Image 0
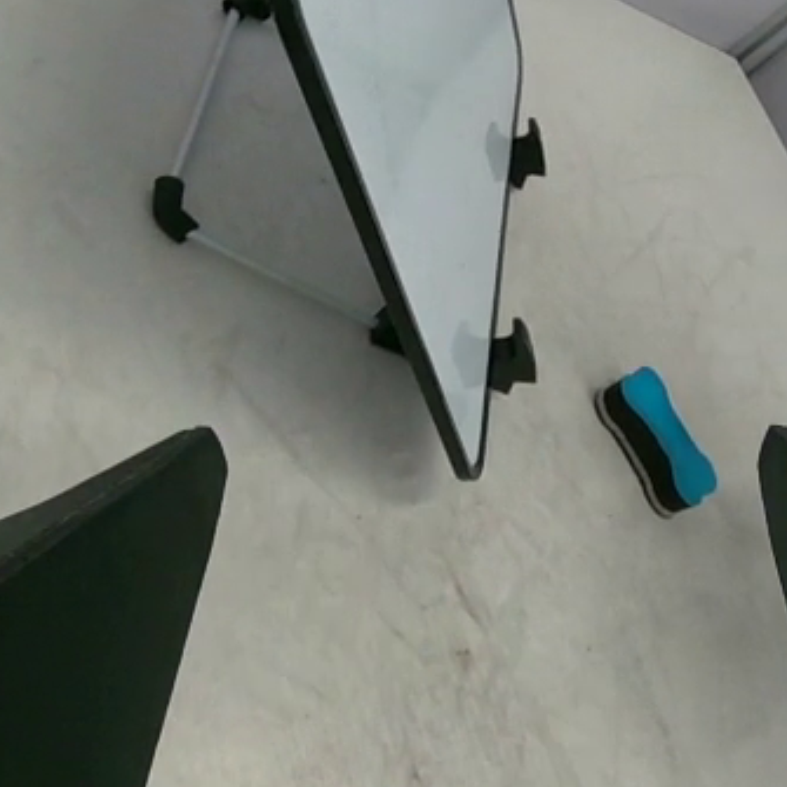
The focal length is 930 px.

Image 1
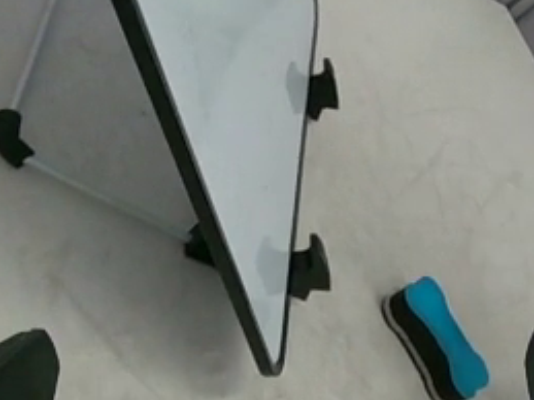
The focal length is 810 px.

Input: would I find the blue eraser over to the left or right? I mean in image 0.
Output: Right.
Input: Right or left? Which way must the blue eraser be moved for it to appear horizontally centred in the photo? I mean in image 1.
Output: Left.
